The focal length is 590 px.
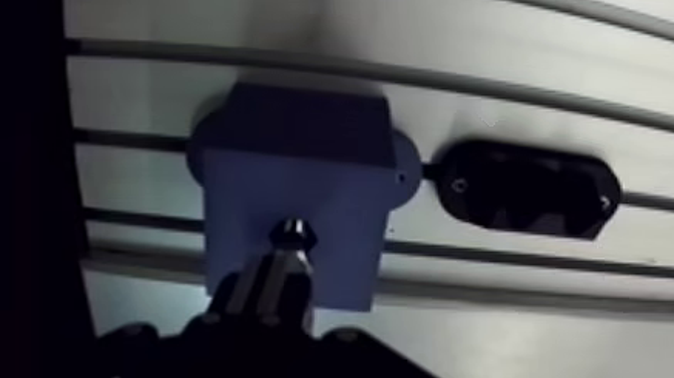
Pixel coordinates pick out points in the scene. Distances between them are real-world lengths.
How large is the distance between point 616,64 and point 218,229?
20.6 centimetres

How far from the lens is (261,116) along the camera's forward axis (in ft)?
0.823

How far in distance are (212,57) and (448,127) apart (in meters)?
0.122

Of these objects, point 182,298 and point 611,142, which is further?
point 182,298

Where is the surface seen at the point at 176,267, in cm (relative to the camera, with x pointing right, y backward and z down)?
(-9.3, -33.3, 4.5)

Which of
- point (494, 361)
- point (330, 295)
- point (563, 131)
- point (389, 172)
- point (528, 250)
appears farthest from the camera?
point (494, 361)

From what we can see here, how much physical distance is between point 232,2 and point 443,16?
9.7 cm

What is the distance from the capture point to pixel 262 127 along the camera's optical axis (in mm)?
243

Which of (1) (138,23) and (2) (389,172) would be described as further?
(1) (138,23)

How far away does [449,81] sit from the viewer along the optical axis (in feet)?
0.935

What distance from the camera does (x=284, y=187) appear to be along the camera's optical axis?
23.0 centimetres

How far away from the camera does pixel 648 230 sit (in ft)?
1.048

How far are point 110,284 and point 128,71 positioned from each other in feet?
0.425

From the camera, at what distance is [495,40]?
26.6cm

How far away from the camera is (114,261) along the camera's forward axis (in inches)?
13.02

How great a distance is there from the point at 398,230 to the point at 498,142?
0.242ft

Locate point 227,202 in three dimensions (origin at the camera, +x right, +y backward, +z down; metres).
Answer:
(-0.044, -0.233, 0.005)

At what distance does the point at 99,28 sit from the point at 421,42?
0.156 meters

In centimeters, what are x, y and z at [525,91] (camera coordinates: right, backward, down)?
(9.4, -28.6, -5.0)

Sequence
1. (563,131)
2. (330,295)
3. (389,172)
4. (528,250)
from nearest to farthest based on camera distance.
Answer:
(389,172)
(330,295)
(563,131)
(528,250)

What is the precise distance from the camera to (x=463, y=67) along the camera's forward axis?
273 millimetres

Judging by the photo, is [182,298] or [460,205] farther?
[182,298]

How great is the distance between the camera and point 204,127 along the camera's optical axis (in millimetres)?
288
